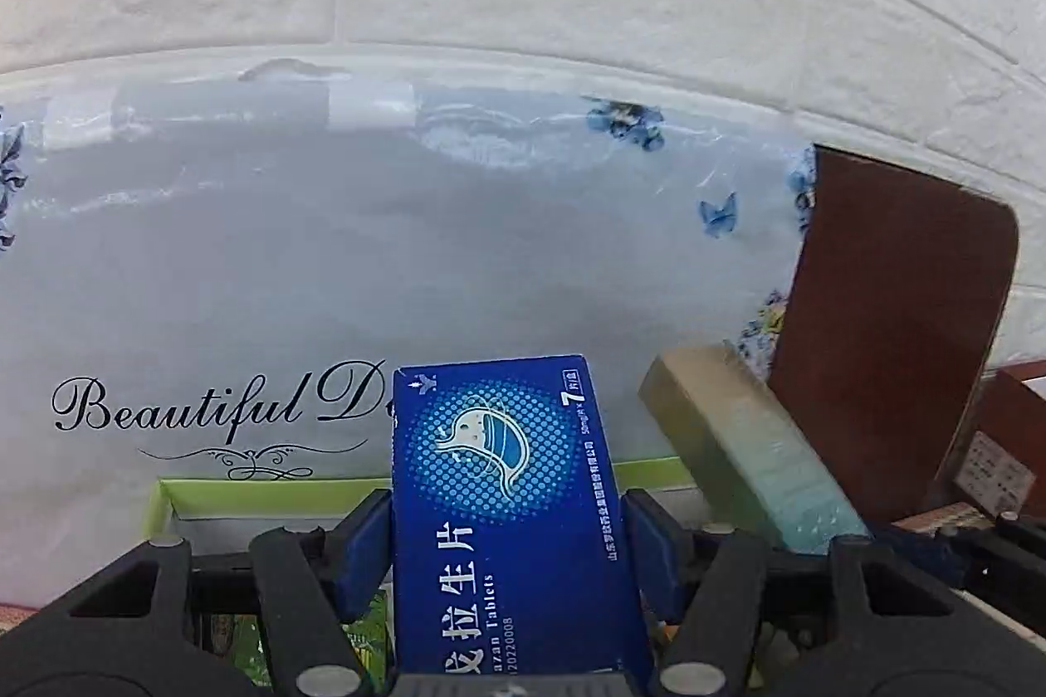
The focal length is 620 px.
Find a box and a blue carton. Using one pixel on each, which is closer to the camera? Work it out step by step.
Box: at (1031, 458), depth ≈ 32.9 cm
Blue carton: at (510, 541), depth ≈ 12.7 cm
Depths: 12.7 < 32.9
Answer: blue carton
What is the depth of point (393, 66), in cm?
20.1
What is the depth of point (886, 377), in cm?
30.9
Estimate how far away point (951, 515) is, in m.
0.37
